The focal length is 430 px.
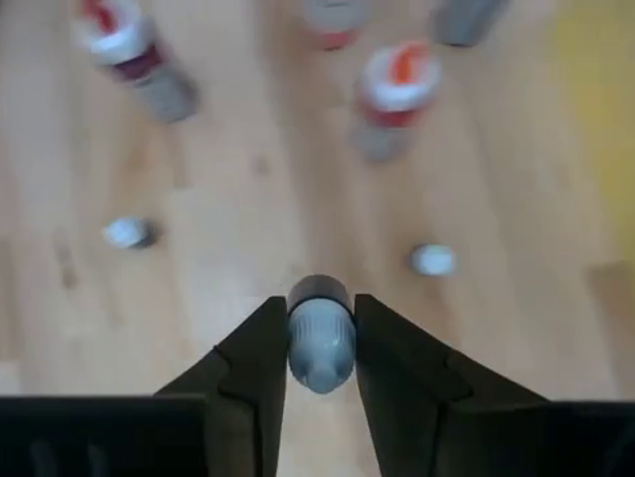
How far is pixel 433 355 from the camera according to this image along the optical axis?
2.94 inches

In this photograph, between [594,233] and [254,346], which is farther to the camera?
[594,233]

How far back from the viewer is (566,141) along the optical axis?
0.30 m

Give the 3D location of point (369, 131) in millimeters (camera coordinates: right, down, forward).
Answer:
(31, -64, 263)

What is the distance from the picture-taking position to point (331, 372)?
0.09 metres

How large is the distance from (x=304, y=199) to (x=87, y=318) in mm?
175

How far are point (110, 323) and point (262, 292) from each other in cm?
11.0

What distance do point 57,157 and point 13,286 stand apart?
0.10 m

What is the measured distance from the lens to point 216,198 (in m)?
0.30

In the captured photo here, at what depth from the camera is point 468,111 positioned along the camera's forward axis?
300 millimetres

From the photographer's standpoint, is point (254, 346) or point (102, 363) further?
point (102, 363)

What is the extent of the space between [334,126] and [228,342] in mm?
245

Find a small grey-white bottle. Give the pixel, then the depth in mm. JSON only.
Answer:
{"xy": [320, 330], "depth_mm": 93}

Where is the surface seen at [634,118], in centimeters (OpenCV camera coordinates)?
(20.7, -7.9, 29.6)

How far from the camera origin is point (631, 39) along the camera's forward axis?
0.986ft

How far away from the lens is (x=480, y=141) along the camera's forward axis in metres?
0.30

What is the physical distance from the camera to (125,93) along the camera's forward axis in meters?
0.31
